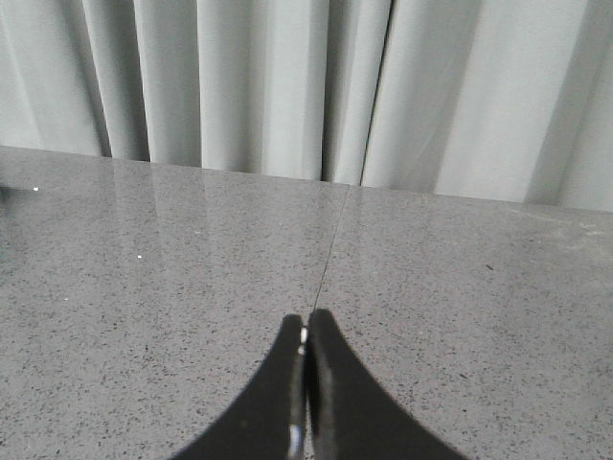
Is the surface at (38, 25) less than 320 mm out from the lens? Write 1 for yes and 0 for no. 0
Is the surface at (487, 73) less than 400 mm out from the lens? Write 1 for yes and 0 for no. 0
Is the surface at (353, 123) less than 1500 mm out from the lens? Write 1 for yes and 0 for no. 1
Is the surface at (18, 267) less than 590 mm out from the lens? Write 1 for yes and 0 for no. 1
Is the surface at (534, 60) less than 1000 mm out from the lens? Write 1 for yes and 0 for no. 1
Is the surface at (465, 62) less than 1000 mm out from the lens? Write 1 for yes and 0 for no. 1
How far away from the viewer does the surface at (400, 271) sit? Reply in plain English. 487 mm or so.
